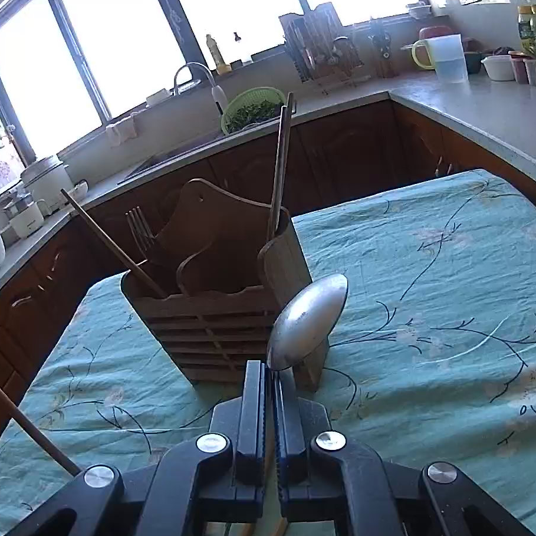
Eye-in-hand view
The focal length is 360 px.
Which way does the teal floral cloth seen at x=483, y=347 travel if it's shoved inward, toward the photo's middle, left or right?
Left
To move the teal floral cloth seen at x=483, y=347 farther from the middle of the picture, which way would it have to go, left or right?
Right
